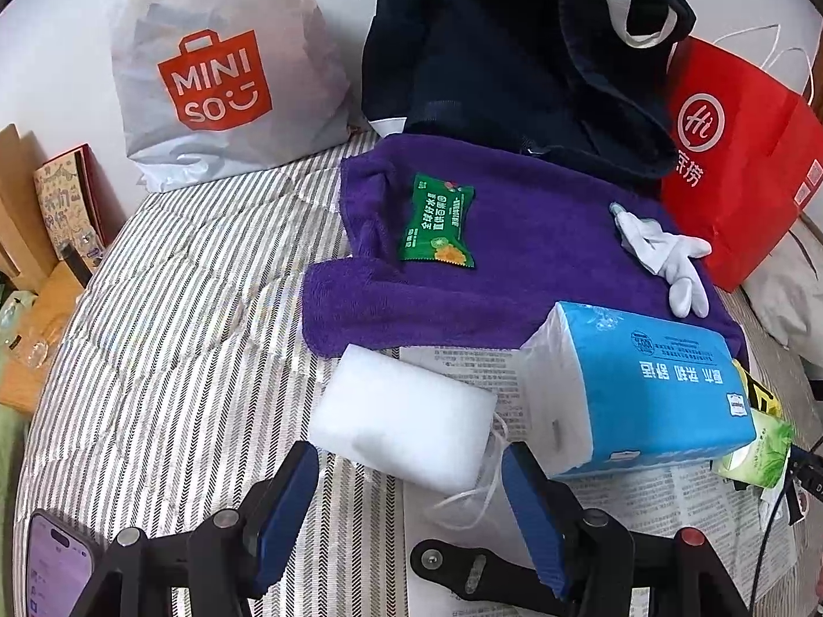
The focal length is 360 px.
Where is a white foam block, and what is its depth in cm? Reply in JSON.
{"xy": [410, 423], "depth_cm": 15.8}
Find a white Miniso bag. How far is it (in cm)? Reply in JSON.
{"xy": [230, 74], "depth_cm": 18.9}
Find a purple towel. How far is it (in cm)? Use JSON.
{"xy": [539, 229], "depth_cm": 29.3}
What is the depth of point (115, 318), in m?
0.20
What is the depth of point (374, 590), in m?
0.14
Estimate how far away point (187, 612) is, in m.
0.12
